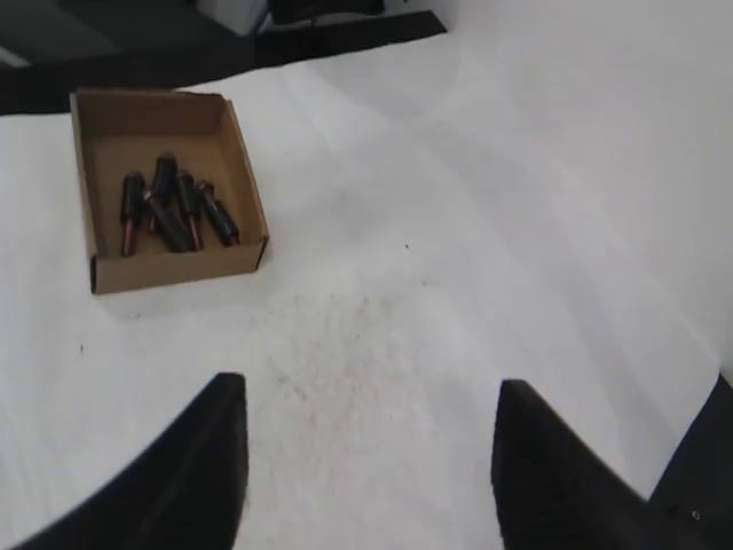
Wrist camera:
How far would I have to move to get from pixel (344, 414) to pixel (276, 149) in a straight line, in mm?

268 mm

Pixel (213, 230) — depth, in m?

Pixel (213, 230) sits about 0.478 m away.

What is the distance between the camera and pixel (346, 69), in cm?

It's roughly 67.2 cm from the lens.

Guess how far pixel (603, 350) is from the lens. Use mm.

Roughly 558 mm.

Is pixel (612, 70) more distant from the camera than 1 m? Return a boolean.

false

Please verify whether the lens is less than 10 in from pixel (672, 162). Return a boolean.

false

